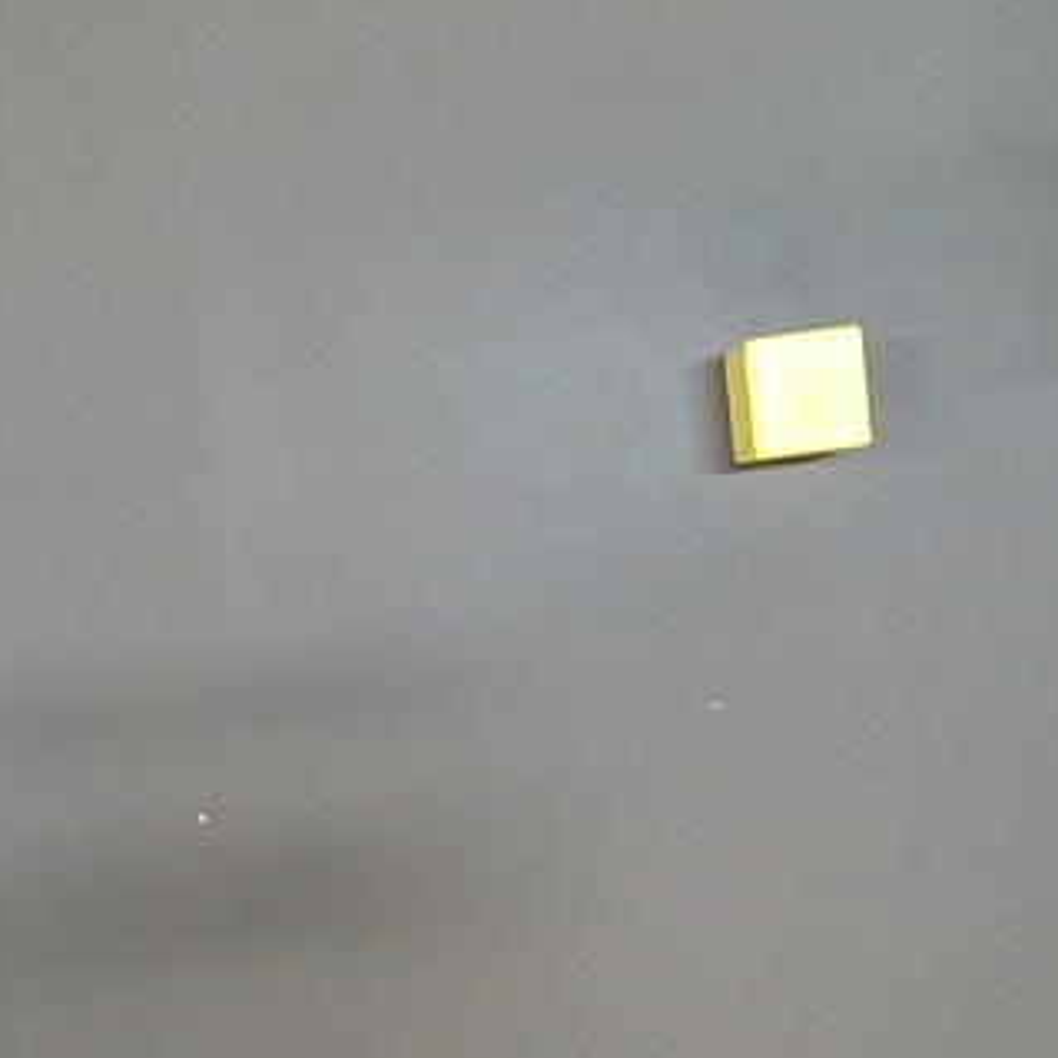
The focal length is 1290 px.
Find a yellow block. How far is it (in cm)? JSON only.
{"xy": [800, 399], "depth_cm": 53.3}
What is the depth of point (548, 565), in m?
0.589
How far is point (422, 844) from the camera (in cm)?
60.8
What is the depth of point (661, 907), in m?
0.611
